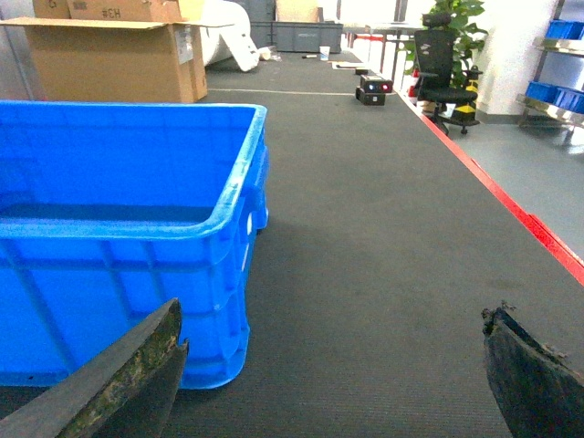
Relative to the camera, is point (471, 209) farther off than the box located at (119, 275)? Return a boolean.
True

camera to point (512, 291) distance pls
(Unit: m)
Its depth is about 0.442 m.

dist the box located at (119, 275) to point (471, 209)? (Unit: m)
approx 0.572 m

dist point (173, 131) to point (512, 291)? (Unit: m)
Around 0.486 m.

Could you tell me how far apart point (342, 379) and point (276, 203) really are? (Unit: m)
They're about 0.360 m apart.

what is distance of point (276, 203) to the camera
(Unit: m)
Close to 0.635 m.

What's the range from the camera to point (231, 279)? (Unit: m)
I'd estimate 0.285 m.

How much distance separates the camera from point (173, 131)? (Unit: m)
Roughly 0.509 m from the viewpoint.

